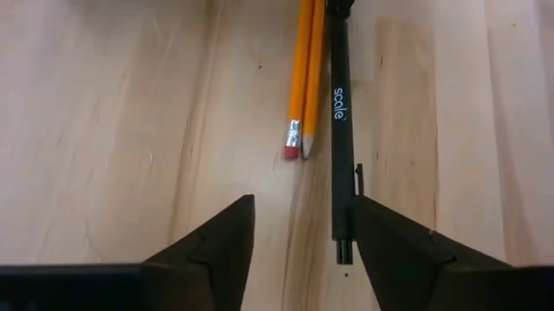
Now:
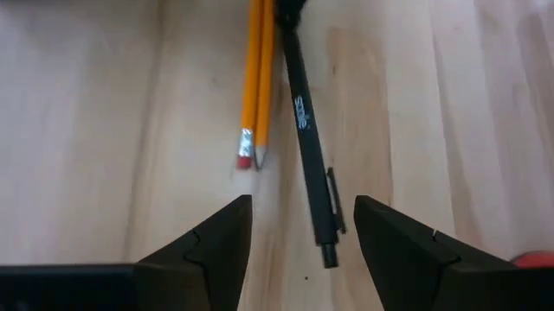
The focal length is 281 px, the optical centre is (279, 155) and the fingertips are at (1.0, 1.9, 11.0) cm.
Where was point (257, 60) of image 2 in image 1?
[306, 47]
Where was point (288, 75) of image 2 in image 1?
[331, 66]
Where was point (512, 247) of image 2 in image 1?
out of view
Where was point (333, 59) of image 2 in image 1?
[381, 51]
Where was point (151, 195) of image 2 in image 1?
[196, 183]
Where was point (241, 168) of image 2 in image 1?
[286, 159]
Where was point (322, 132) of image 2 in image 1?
[365, 126]
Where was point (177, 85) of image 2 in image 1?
[223, 72]
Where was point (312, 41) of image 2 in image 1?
[360, 32]
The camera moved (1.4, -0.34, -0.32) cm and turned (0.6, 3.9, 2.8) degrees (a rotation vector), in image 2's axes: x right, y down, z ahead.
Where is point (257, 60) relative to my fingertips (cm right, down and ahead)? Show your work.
Same point in image 1: (306, 47)
Lens distortion: small
With the camera's turn undone = (306, 47) rotated by (-0.6, -3.9, -2.8) degrees = (282, 50)
Disparity in x = 282 - 257 = 25 px
Pixels from centre = 282 - 279 = 3 px
Depth = (focal length * move right - pixels from centre * move ahead) / disparity = (281 * 1.4 - 3 * (-0.32)) / 25 = (393.4 - (-0.96)) / 25 = 394.36 / 25 = 15.8 cm
Right of the camera = (x - centre x) * depth / focal length = (257 - 279) * 15.8 / 281 = -1.2 cm
Down from the camera = (y - centre y) * depth / focal length = (60 - 155) * 15.8 / 281 = -5.3 cm
Offset = (right, down, depth) - fingertips = (-1.2, -5.3, 15.8) - (1.0, 1.9, 11.0) = (-2.2, -7.2, 4.8) cm
Between the fingers? no
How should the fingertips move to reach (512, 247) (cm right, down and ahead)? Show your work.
Same point in image 1: out of view, so can't triangulate
Estimated depth ≈ 19.7 cm
Right of the camera ≈ 16.5 cm
Down from the camera ≈ 6.5 cm
Offset = (right, down, depth) - fingertips = (16.5, 6.5, 19.7) - (1.0, 1.9, 11.0) = (15.5, 4.6, 8.7) cm
Between the fingers? no
